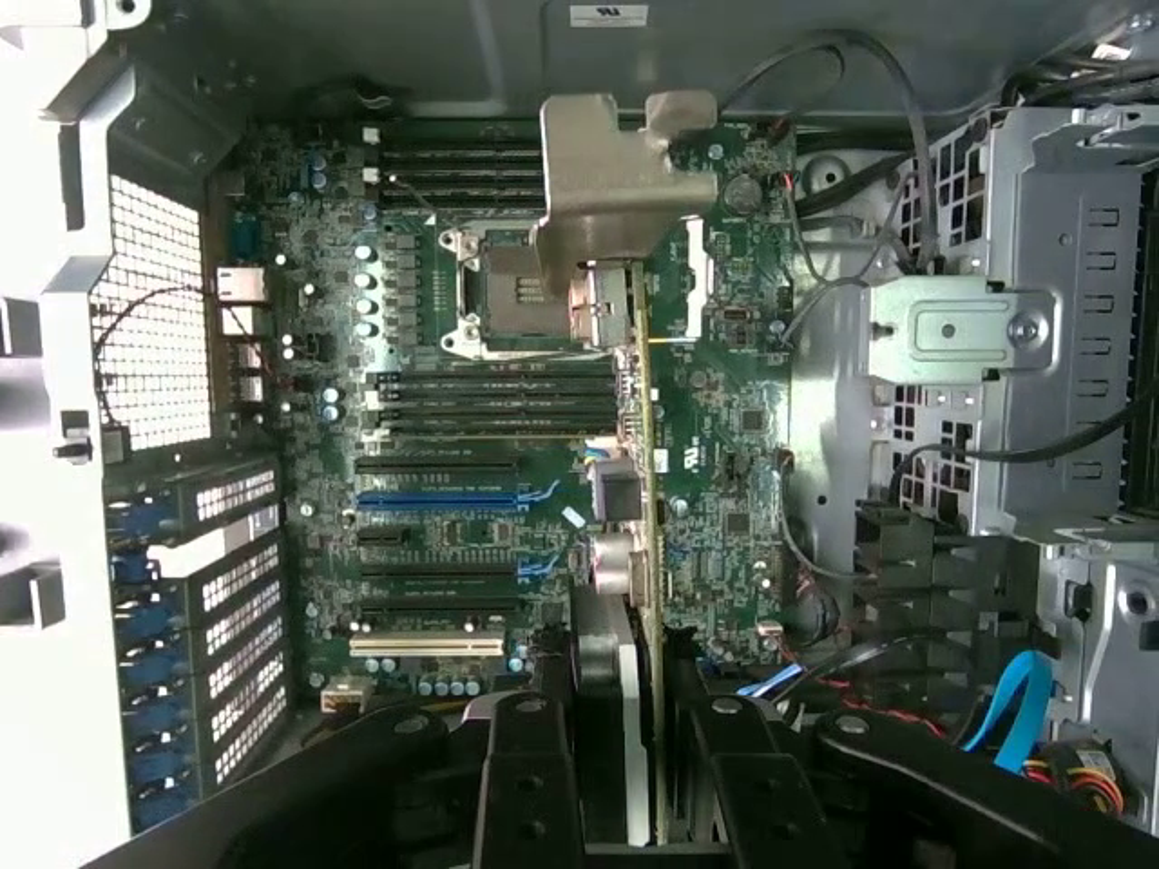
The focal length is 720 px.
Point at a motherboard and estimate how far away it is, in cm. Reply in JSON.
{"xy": [500, 444], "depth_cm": 39.5}
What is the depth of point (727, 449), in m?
0.400
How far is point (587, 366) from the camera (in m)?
0.392
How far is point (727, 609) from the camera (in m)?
0.408
